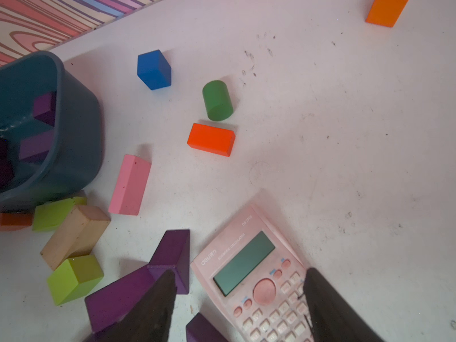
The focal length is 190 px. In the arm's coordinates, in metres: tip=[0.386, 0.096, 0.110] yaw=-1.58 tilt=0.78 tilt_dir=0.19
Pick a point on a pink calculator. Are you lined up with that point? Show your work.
Pink calculator: pixel (250, 266)
Where the gripper would land if lowered straight down: (258, 259)
Error right in the picture: about -0.008 m
Error up in the picture: about -0.006 m
Picture right, in the arm's axes = (cos(yaw), sin(yaw)) = (cos(-1.58), sin(-1.58)) = (-0.009, -1.000)
Picture up, in the arm's axes = (-sin(yaw), cos(yaw)) = (1.000, -0.009)
Move = error right * picture right + error up * picture up = -0.008 * (-0.009, -1.000) + (-0.006) * (1.000, -0.009) = (-0.006, 0.008) m
Goal = tip + move = (0.386, 0.096) + (-0.006, 0.008) = (0.380, 0.104) m
Distance to move = sqrt((-0.006)^2 + 0.008^2) = 0.010 m
Lined up (within 0.02 m)? 0.010 < 0.02, so yes
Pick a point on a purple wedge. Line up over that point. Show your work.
Purple wedge: pixel (123, 293)
Where the gripper would land if lowered straight down: (258, 259)
Error right in the picture: about -0.131 m
Error up in the picture: about -0.031 m
Picture right, in the arm's axes = (cos(yaw), sin(yaw)) = (cos(-1.58), sin(-1.58)) = (-0.009, -1.000)
Picture up, in the arm's axes = (-sin(yaw), cos(yaw)) = (1.000, -0.009)
Move = error right * picture right + error up * picture up = -0.131 * (-0.009, -1.000) + (-0.031) * (1.000, -0.009) = (-0.030, 0.131) m
Goal = tip + move = (0.386, 0.096) + (-0.030, 0.131) = (0.356, 0.227) m
Distance to move = sqrt((-0.030)^2 + 0.131^2) = 0.134 m
Lined up before moving (within 0.02 m)? 0.134 >= 0.02, so no
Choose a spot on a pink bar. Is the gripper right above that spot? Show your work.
Pink bar: pixel (130, 185)
Where the gripper would land if lowered straight down: (258, 259)
Error right in the picture: about -0.139 m
Error up in the picture: about 0.067 m
Picture right, in the arm's axes = (cos(yaw), sin(yaw)) = (cos(-1.58), sin(-1.58)) = (-0.009, -1.000)
Picture up, in the arm's axes = (-sin(yaw), cos(yaw)) = (1.000, -0.009)
Move = error right * picture right + error up * picture up = -0.139 * (-0.009, -1.000) + 0.067 * (1.000, -0.009) = (0.068, 0.138) m
Goal = tip + move = (0.386, 0.096) + (0.068, 0.138) = (0.454, 0.234) m
Distance to move = sqrt(0.068^2 + 0.138^2) = 0.154 m
Lined up (within 0.02 m)? 0.154 >= 0.02, so no
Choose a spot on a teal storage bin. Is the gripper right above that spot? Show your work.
Teal storage bin: pixel (75, 141)
Where the gripper would land if lowered straight down: (258, 259)
Error right in the picture: about -0.197 m
Error up in the picture: about 0.110 m
Picture right, in the arm's axes = (cos(yaw), sin(yaw)) = (cos(-1.58), sin(-1.58)) = (-0.009, -1.000)
Picture up, in the arm's axes = (-sin(yaw), cos(yaw)) = (1.000, -0.009)
Move = error right * picture right + error up * picture up = -0.197 * (-0.009, -1.000) + 0.110 * (1.000, -0.009) = (0.112, 0.196) m
Goal = tip + move = (0.386, 0.096) + (0.112, 0.196) = (0.498, 0.292) m
Distance to move = sqrt(0.112^2 + 0.196^2) = 0.226 m
Lined up (within 0.02 m)? 0.226 >= 0.02, so no
